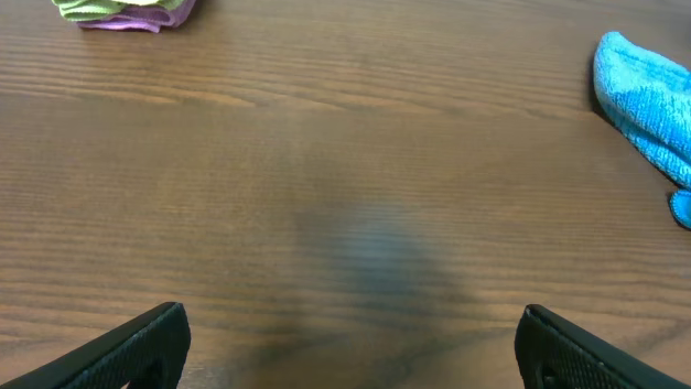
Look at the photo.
From the lens, the point at (272, 96) is about 30.5 centimeters away.
distance from the point at (272, 96) to the point at (114, 78) is roughly 13.4 centimeters
The picture puts the point at (629, 38) at a depth of 42.3 centimeters.
The real-world distance between the point at (168, 53) and the point at (214, 146) is approximately 12.8 centimeters.
The point at (186, 67) sits 31.7 centimeters from the camera.
The real-world distance between the point at (629, 38) and the point at (186, 67) is approximately 50.1 centimeters.
